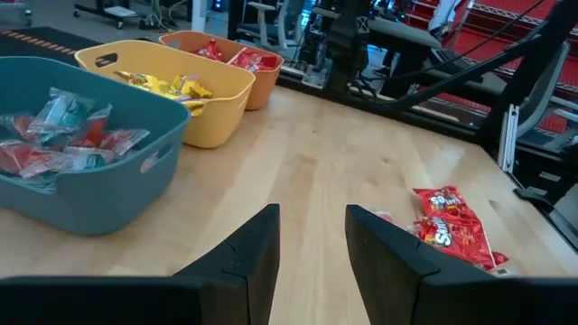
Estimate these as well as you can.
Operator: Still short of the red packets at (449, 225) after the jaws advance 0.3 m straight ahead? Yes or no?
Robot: No.
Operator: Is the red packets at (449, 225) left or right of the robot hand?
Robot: The answer is right.
